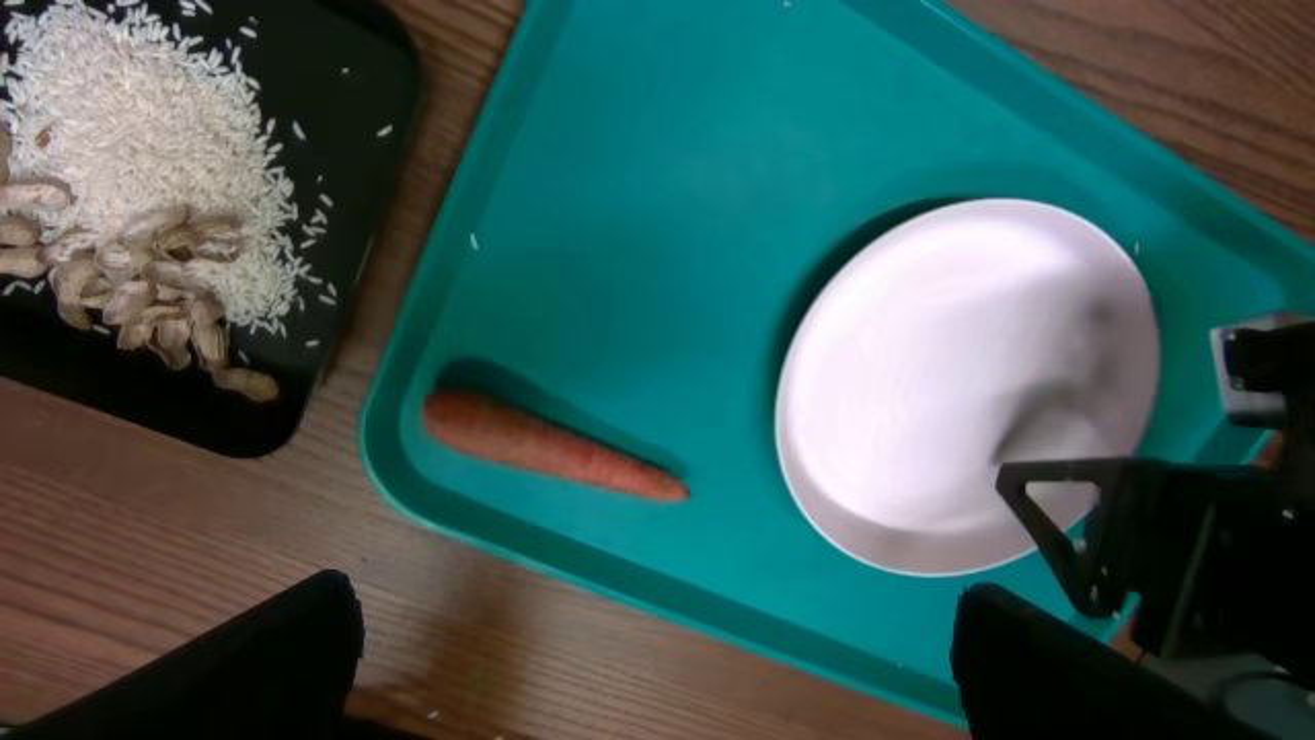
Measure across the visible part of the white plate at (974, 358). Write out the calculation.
Physical size ≈ 19.0 cm
Opposite edges: (817, 528), (1110, 240)
Apparent size = √((1110 - 817)² + (528 - 240)²) = 411 px
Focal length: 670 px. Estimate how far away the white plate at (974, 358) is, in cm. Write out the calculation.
Distance from the camera = focal length × physical size / apparent size = 670 × 19.0 / 411 = 31.0 cm
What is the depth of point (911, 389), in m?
0.324
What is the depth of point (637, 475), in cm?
31.1
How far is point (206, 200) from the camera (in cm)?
26.8
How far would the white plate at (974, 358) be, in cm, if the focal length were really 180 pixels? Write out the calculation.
Distance from the camera = focal length × physical size / apparent size = 180 × 19.0 / 411 = 8.3 cm
